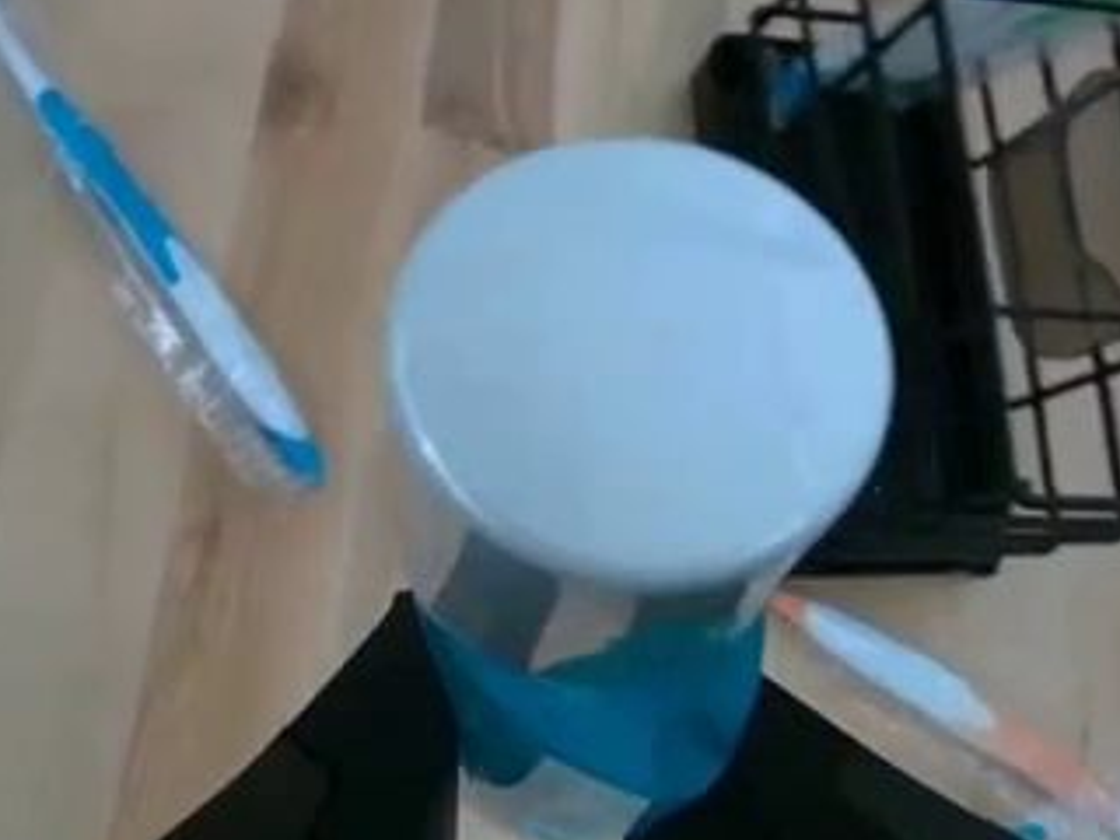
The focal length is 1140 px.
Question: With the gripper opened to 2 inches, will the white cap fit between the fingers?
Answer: yes

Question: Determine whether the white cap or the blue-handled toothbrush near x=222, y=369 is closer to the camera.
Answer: the white cap

